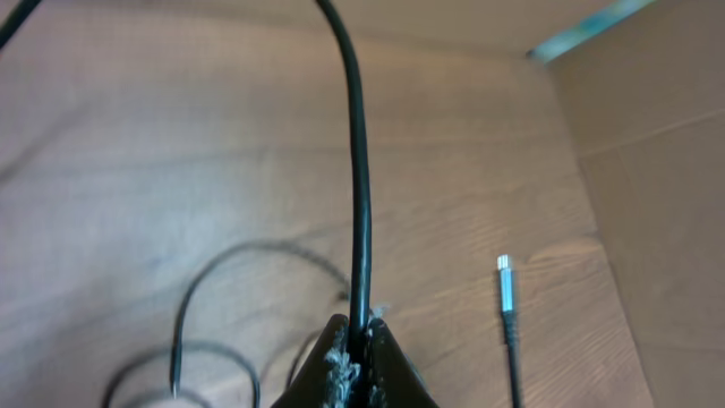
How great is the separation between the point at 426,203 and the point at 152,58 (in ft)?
1.201

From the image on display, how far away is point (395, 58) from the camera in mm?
550

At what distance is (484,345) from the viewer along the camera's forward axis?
0.516 meters

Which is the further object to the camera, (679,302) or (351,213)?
(679,302)

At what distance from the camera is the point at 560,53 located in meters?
0.759

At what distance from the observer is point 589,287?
69.0 cm

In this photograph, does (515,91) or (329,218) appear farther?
(515,91)

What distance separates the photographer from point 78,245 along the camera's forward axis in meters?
0.302

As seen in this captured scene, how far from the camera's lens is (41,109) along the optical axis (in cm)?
30.9

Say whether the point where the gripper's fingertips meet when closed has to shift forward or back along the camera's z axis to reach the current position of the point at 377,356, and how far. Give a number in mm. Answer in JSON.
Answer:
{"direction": "back", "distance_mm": 24}

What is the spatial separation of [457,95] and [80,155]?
1.680ft

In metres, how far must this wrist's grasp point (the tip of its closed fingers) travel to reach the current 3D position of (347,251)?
0.340

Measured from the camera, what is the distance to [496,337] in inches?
20.97

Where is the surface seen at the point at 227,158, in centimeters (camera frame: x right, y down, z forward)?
(-14.3, -4.9, 38.3)

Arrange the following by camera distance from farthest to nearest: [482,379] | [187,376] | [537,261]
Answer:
1. [537,261]
2. [482,379]
3. [187,376]

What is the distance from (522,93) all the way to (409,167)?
359mm

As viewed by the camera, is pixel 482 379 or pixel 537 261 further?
pixel 537 261

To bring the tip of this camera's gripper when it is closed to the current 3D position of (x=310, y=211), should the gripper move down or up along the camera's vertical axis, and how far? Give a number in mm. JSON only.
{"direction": "up", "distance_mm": 27}

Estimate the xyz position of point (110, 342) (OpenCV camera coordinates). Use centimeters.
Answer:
(-20.8, 11.3, 29.8)

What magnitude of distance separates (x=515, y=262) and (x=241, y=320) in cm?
43.5

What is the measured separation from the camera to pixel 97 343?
0.965 feet

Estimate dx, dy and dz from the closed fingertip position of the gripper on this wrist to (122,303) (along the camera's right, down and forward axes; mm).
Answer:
(-203, 49, 213)

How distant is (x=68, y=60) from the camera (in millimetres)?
328

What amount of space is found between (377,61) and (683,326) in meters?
0.719

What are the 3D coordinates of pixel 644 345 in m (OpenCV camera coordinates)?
(0.553, 0.276, 0.718)

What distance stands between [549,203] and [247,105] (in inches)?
22.00

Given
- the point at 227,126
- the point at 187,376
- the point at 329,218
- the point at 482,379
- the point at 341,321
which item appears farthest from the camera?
the point at 482,379
